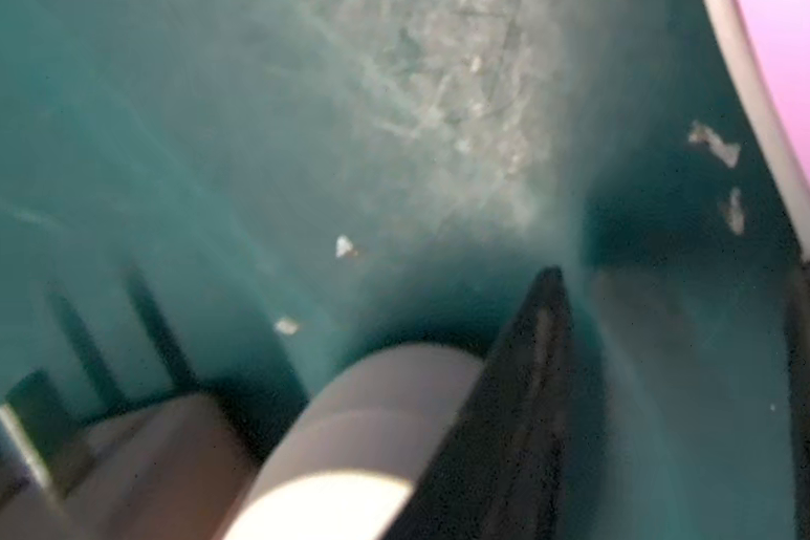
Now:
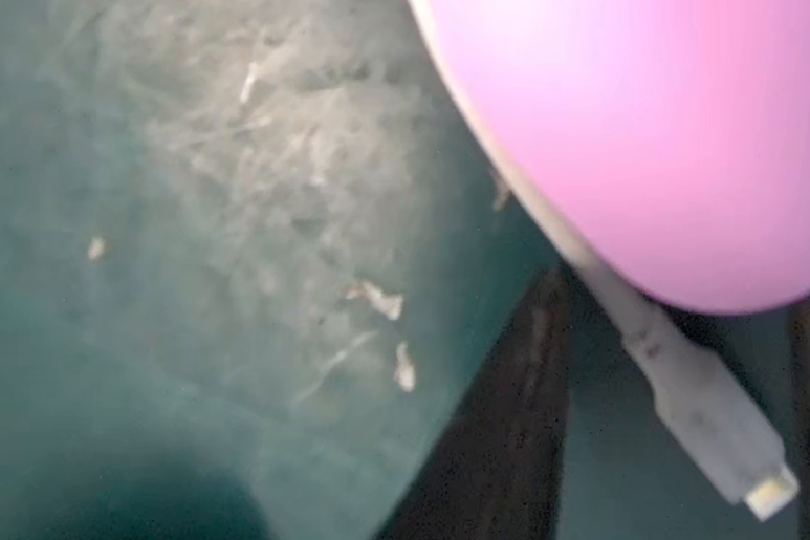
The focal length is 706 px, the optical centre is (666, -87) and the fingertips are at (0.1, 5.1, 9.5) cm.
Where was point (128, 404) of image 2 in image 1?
[493, 205]
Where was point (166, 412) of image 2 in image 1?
[523, 217]
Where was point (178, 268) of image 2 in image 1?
[541, 91]
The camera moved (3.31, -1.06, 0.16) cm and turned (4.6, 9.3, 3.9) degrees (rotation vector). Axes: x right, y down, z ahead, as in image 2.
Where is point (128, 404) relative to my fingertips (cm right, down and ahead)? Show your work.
Same point in image 1: (493, 205)
Lens distortion: small
With the camera's turn undone = (493, 205) rotated by (-4.6, -9.3, -3.9) degrees = (380, 309)
Shift in x = 380 - 128 = 252 px
Pixels from centre = 380 - 666 = -286 px
Depth = (focal length · move right - pixels from centre · move ahead) / shift = (706 · 3.31 - (-286) · 0.16) / 252 = (2336.86 - (-45.76)) / 252 = 2382.62 / 252 = 9.5 cm
Right of the camera ≈ -7.2 cm
Down from the camera ≈ 6.2 cm
Offset = (right, down, depth) - fingertips = (-7.2, 6.2, 9.5) - (0.1, 5.1, 9.5) = (-7.3, 1.1, 0.0) cm
If I closed now, would that point be between the fingertips? no
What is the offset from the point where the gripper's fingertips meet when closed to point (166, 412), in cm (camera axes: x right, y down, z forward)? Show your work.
Same point in image 1: (523, 217)
Lens distortion: small
With the camera's turn undone = (523, 217) rotated by (-4.6, -9.3, -3.9) degrees = (415, 317)
Shift in x = 415 - 166 = 249 px
Pixels from centre = 415 - 666 = -251 px
Depth = (focal length · move right - pixels from centre · move ahead) / shift = (706 · 3.31 - (-251) · 0.16) / 249 = (2336.86 - (-40.16)) / 249 = 2377.02 / 249 = 9.5 cm
Right of the camera ≈ -6.8 cm
Down from the camera ≈ 6.3 cm
Offset = (right, down, depth) - fingertips = (-6.8, 6.3, 9.5) - (0.1, 5.1, 9.5) = (-6.9, 1.2, 0.0) cm
If I closed now, would that point be between the fingertips? no
